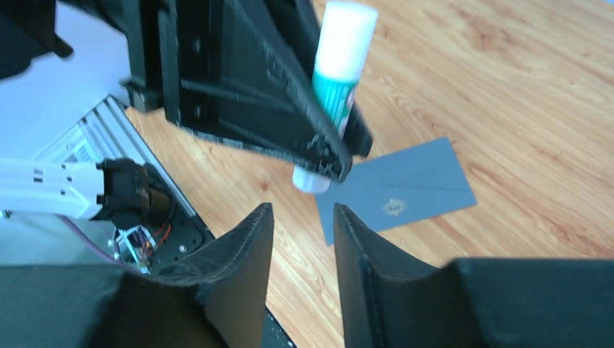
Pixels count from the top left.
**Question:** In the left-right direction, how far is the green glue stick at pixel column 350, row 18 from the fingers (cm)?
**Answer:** Right 2.2 cm.

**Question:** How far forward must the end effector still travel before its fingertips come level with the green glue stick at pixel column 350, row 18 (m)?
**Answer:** 0.028 m.

